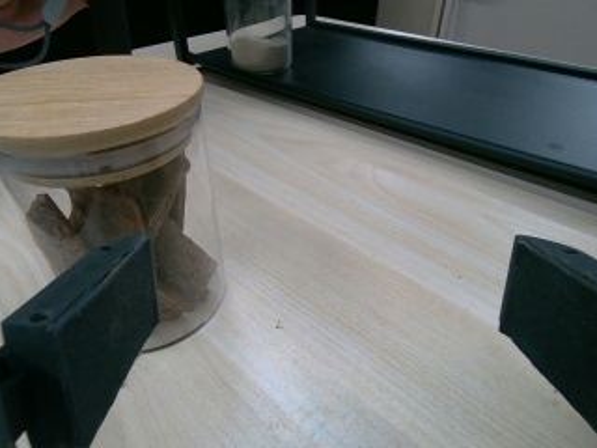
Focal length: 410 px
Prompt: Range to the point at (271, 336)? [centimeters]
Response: Around 15 cm.

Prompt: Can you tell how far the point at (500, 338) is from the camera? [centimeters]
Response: 15 cm from the camera.

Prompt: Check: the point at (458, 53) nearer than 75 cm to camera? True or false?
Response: true

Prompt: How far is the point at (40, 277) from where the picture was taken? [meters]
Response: 0.18 m or so.

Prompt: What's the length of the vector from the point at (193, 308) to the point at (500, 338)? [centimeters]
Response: Just about 12 cm.

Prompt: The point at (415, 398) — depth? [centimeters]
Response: Around 14 cm.

